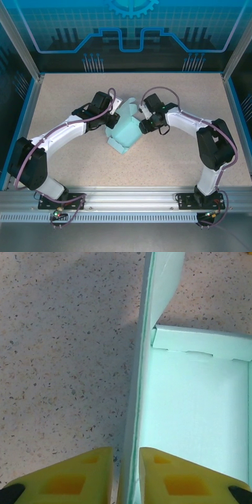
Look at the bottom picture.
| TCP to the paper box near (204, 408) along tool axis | 124 millimetres |
